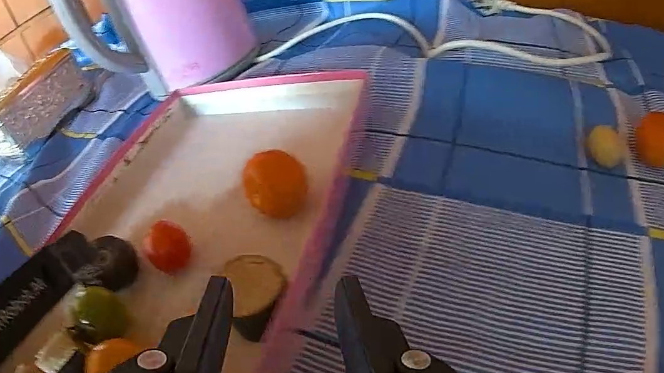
**Would pushing the small yellow fruit at (604,146) to the left, as seen from the camera, move it toward the red tomato at (166,245)?**
yes

**If a scanner read the photo column by column starting from the left, which would it reach first: the small yellow fruit at (604,146) or the red tomato at (166,245)?**
the red tomato

